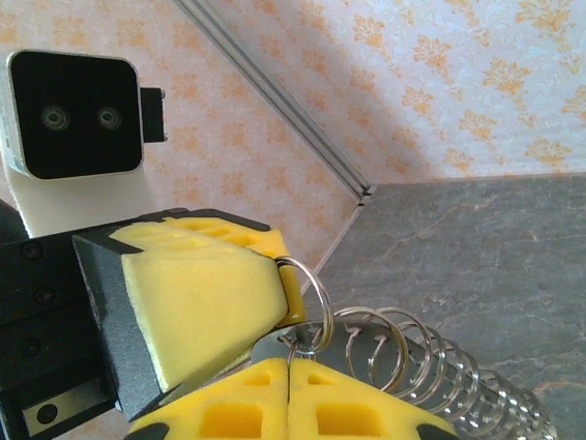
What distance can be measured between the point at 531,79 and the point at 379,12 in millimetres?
201

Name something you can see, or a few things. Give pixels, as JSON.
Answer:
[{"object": "keyring", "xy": [474, 400]}, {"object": "larger split ring", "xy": [328, 319]}]

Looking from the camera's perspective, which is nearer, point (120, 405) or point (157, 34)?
point (120, 405)

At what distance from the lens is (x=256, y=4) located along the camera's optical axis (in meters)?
0.652

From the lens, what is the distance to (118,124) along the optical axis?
150mm

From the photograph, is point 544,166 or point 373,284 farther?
point 373,284

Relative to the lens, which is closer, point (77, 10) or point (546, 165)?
point (546, 165)

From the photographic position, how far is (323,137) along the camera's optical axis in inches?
33.56

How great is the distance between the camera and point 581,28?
0.387m

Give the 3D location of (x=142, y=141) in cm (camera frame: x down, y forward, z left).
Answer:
(-3.1, 15.8, 5.9)

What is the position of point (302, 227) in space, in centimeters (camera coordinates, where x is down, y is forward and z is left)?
(1.6, 87.8, -2.1)

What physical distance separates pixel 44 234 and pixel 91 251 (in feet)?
0.139

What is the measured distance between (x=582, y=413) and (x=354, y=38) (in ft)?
1.689

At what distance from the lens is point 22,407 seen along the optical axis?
0.414 ft

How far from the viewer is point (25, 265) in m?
0.126

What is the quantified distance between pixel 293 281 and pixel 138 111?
0.327ft

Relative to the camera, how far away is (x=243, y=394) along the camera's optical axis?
7.2cm

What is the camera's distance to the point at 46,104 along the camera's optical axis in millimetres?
131
